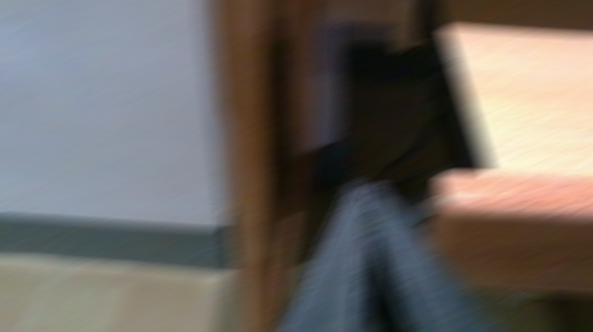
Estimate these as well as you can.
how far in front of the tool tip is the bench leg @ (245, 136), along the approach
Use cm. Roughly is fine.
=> 29 cm.
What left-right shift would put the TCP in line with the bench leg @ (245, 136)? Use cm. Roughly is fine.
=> Left: 6 cm.
